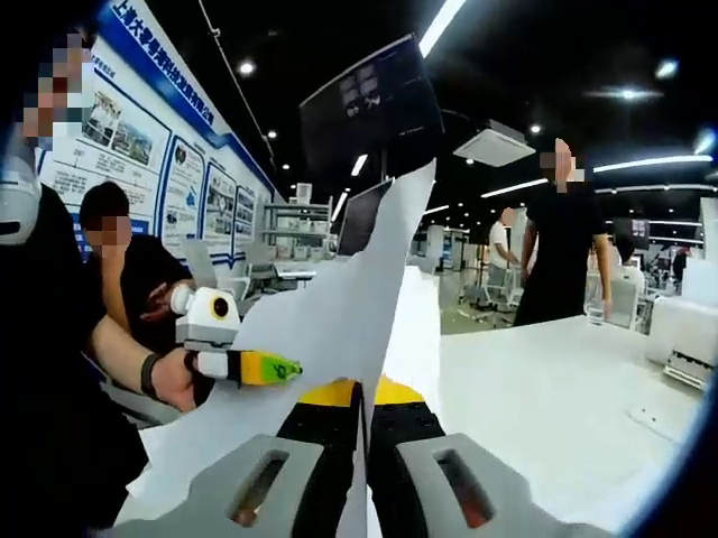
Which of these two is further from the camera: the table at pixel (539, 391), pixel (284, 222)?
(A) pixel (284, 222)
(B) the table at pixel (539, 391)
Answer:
A
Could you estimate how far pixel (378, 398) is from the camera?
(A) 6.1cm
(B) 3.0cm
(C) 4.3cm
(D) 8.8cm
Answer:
D
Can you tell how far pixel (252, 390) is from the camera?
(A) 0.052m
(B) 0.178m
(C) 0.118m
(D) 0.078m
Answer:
B
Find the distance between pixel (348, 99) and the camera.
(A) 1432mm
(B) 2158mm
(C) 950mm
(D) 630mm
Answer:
D
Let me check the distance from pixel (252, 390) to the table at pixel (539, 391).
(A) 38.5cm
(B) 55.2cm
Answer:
A
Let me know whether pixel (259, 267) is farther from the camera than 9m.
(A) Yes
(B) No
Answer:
B
